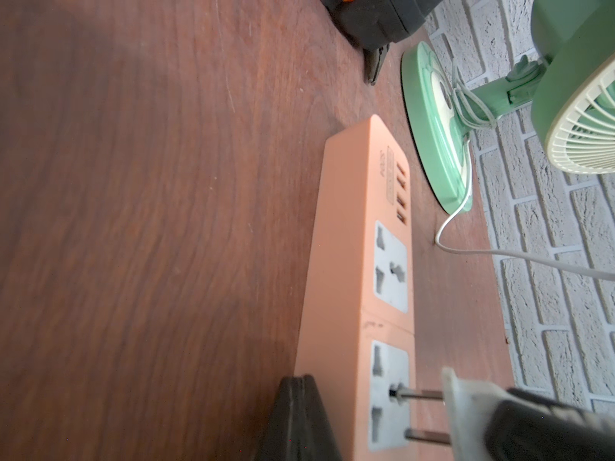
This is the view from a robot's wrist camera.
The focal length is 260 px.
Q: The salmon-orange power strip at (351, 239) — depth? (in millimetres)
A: I'd say 112 millimetres.
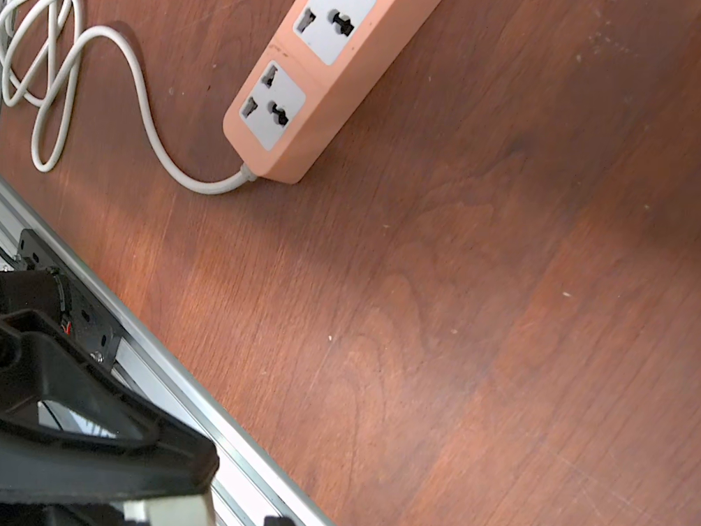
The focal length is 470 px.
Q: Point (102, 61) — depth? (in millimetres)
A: I'd say 366 millimetres.
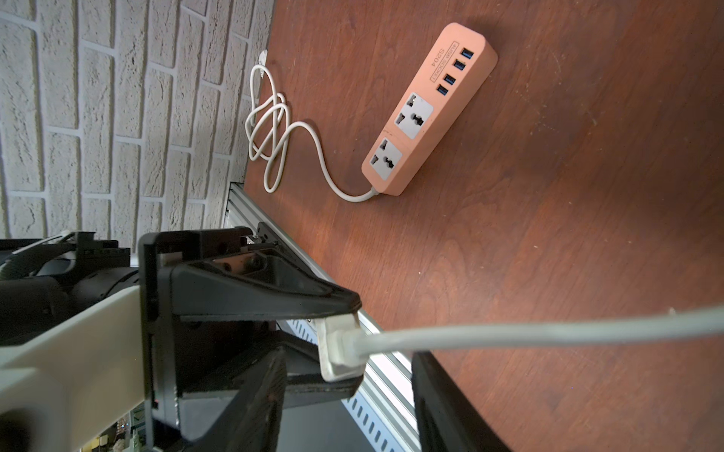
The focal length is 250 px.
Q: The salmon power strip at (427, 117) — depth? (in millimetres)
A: I'd say 244 millimetres.
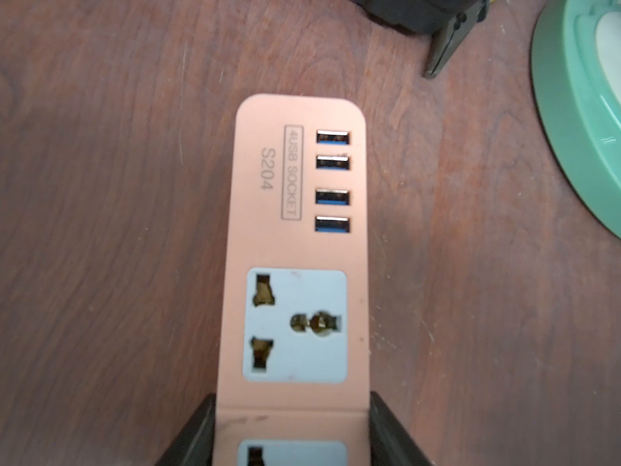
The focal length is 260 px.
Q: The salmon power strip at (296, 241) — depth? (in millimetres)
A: I'd say 79 millimetres.
